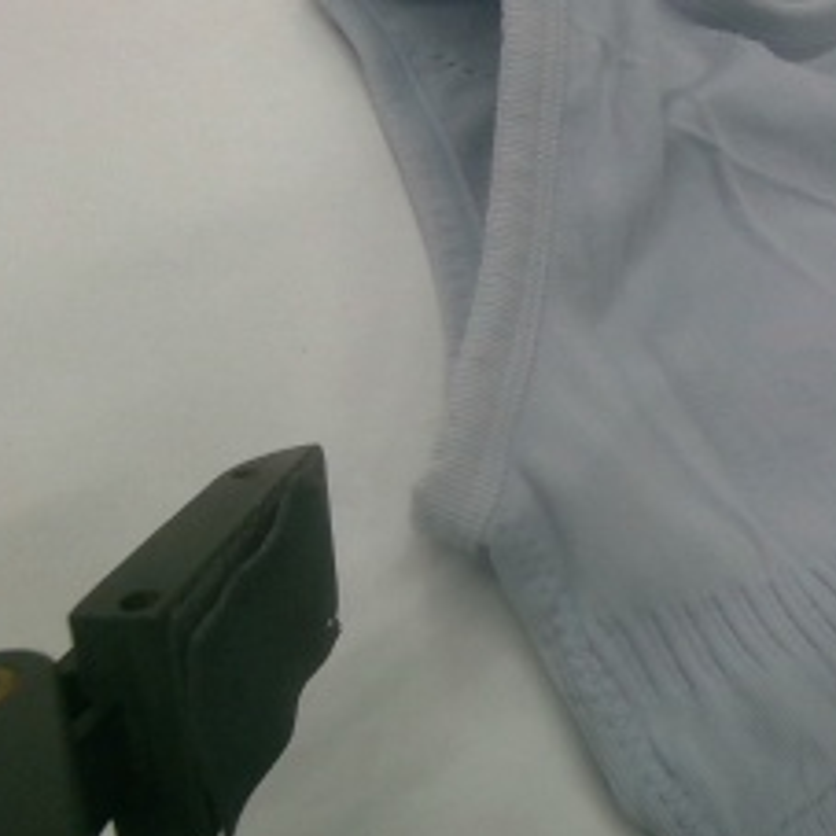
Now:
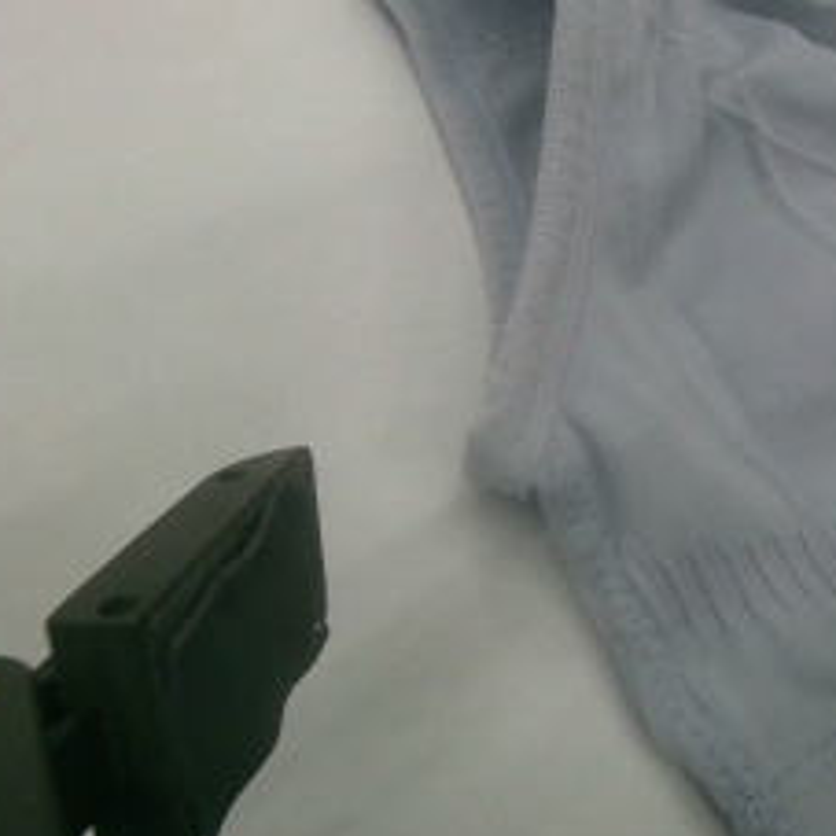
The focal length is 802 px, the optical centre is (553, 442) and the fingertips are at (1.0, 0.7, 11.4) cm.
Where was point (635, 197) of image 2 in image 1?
[592, 228]
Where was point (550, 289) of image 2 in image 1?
[500, 332]
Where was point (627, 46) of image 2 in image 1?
[580, 71]
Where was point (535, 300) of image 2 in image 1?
[485, 345]
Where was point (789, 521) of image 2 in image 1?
[759, 568]
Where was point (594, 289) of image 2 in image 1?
[549, 329]
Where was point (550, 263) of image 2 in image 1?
[500, 304]
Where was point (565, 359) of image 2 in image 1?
[517, 406]
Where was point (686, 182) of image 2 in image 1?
[647, 209]
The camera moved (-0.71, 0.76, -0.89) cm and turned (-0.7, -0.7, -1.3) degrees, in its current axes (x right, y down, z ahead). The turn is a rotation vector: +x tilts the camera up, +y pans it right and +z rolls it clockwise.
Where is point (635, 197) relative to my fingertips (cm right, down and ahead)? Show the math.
Match in image 1: (592, 228)
Lens distortion: small
Corrected for the turn = (592, 228) rotated by (0.7, 0.7, 1.3) degrees = (607, 218)
Shift in x = 607 - 635 = -28 px
Pixels from centre = 607 - 553 = 54 px
Depth = (focal length · move right - pixels from centre · move ahead) / shift = (802 · (-0.71) - 54 · (-0.89)) / (-28) = (-569.42 - (-48.06)) / (-28) = -521.36 / (-28) = 18.6 cm
Right of the camera = (x - centre x) · depth / focal length = (635 - 553) · 18.6 / 802 = 1.9 cm
Down from the camera = (y - centre y) · depth / focal length = (197 - 442) · 18.6 / 802 = -5.7 cm
Offset = (right, down, depth) - fingertips = (1.9, -5.7, 18.6) - (1.0, 0.7, 11.4) = (0.9, -6.4, 7.2) cm
Would the fingertips close on that exact spot? no
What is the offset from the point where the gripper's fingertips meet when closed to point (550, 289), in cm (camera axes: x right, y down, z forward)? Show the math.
Match in image 1: (500, 332)
Lens distortion: small
Corrected for the turn = (500, 332) rotated by (0.7, 0.7, 1.3) degrees = (512, 321)
Shift in x = 512 - 550 = -38 px
Pixels from centre = 512 - 553 = -41 px
Depth = (focal length · move right - pixels from centre · move ahead) / shift = (802 · (-0.71) - (-41) · (-0.89)) / (-38) = (-569.42 - 36.49) / (-38) = -605.91 / (-38) = 15.9 cm
Right of the camera = (x - centre x) · depth / focal length = (550 - 553) · 15.9 / 802 = -0.1 cm
Down from the camera = (y - centre y) · depth / focal length = (289 - 442) · 15.9 / 802 = -3.0 cm
Offset = (right, down, depth) - fingertips = (-0.1, -3.0, 15.9) - (1.0, 0.7, 11.4) = (-1.1, -3.7, 4.5) cm
Would the fingertips close on that exact spot? no
